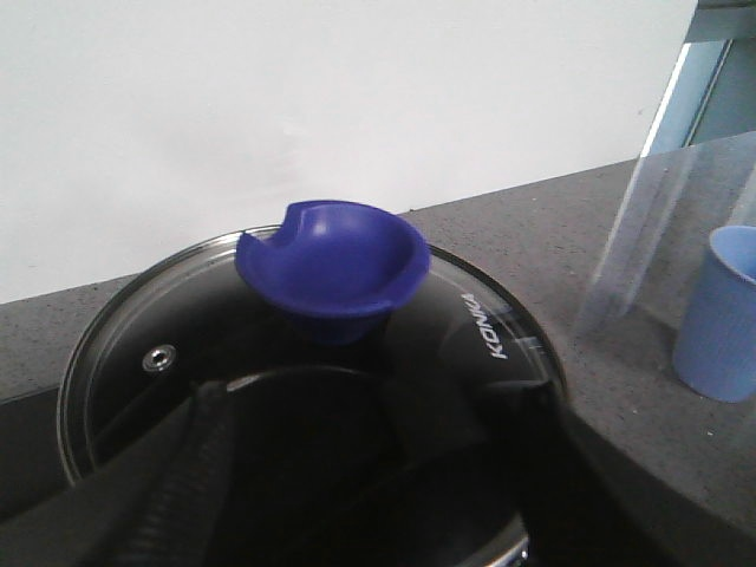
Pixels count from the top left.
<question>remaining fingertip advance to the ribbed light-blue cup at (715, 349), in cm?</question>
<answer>24.3 cm</answer>
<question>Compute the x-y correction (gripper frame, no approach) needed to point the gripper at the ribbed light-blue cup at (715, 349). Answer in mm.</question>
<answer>right by 226 mm, down by 120 mm</answer>
